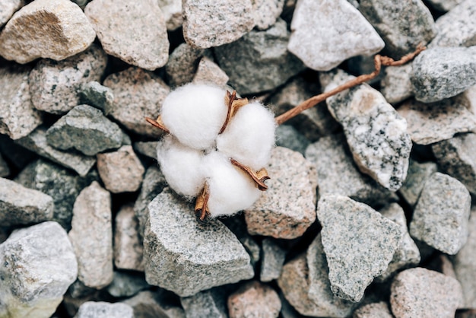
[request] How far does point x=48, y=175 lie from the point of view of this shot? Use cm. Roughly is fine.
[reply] Estimated at 32 cm.
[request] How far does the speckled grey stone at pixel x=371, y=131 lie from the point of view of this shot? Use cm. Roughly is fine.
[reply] Estimated at 31 cm.
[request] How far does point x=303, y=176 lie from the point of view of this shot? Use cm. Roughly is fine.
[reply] Estimated at 31 cm.
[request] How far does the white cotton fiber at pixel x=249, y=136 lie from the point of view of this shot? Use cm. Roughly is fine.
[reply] Estimated at 29 cm.
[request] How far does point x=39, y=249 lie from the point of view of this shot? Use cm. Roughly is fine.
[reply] Estimated at 30 cm.
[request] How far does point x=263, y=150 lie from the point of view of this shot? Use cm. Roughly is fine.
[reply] Estimated at 29 cm.
